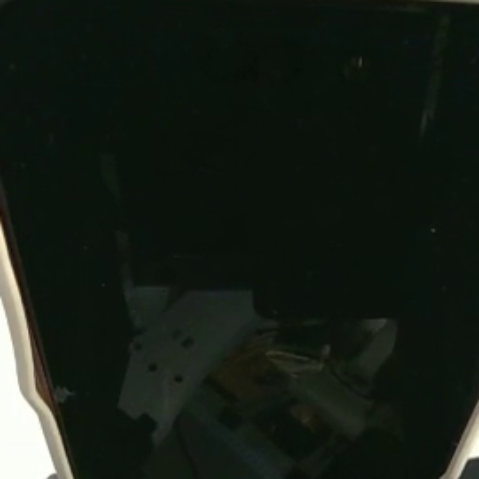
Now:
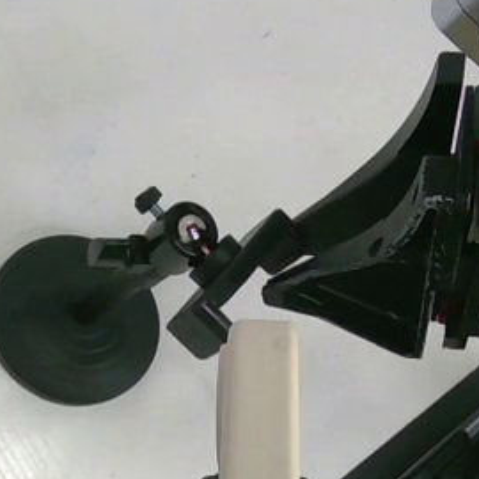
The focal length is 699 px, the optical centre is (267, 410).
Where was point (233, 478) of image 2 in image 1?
moved
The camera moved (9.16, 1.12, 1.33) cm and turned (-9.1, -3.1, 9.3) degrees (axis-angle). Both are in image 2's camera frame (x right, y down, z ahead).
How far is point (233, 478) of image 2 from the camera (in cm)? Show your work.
Same point in image 1: it moved, so can't triangulate
Depth by eye ~ 10.5 cm
